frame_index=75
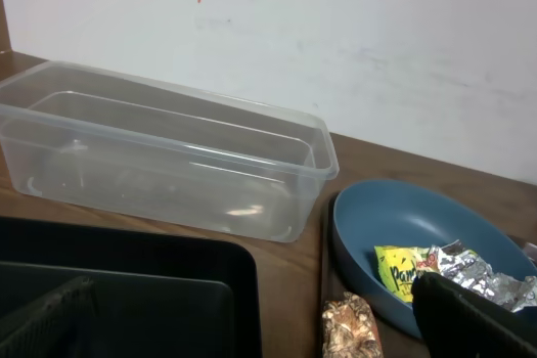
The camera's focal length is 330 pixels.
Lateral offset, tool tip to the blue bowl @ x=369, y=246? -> right by 12 cm
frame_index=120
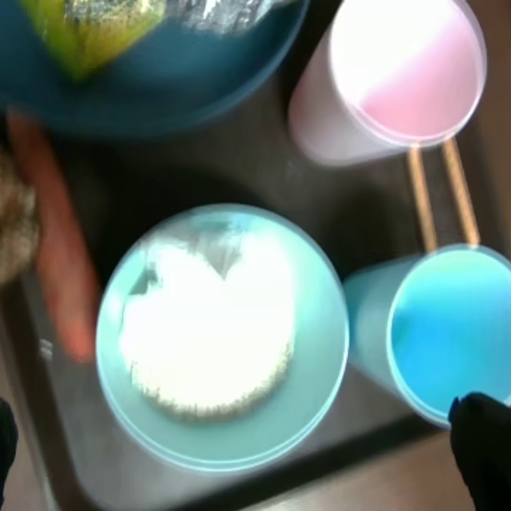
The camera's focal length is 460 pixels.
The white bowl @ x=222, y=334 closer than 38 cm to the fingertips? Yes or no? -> yes
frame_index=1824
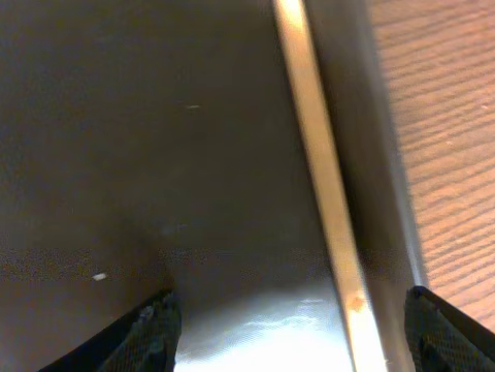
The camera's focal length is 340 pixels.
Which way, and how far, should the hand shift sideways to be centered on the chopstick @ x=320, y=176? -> right by 1 cm
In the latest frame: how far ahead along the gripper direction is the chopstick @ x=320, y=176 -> approximately 3 cm
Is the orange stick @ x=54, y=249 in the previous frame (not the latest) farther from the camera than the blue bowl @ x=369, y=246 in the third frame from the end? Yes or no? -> no
